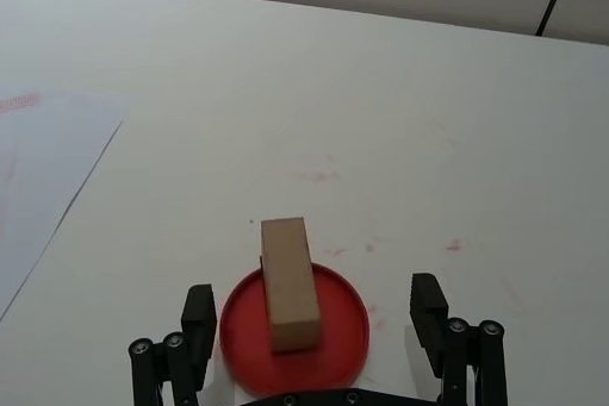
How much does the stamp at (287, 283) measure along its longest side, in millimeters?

55mm

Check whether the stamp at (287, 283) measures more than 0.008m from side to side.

yes

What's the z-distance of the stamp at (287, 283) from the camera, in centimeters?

18.5cm

